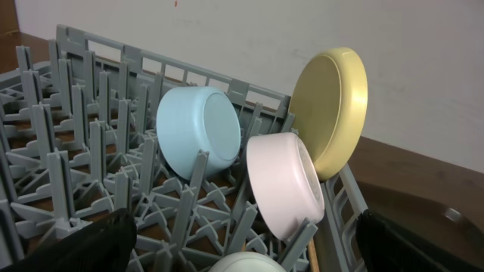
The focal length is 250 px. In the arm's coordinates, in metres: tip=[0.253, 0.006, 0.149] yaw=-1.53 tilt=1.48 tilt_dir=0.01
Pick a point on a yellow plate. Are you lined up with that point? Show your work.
Yellow plate: at (330, 95)
Spot straight below the gripper: below the image
Error right in the image ≈ 0.108 m
Error up in the image ≈ 0.212 m
Image right, in the arm's axes = (cos(yaw), sin(yaw)) = (cos(-1.53), sin(-1.53)) = (0.041, -0.999)
Image up, in the arm's axes = (-sin(yaw), cos(yaw)) = (0.999, 0.041)
Move = error right × image right + error up × image up = 0.108 × (0.041, -0.999) + 0.212 × (0.999, 0.041) = (0.216, -0.099) m
New position = tip + move = (0.253, 0.006) + (0.216, -0.099) = (0.469, -0.093) m
Length of the move = √(0.216² + (-0.099)²) = 0.238 m
Lined up (within 0.02 m)? 0.238 ≥ 0.02, so no
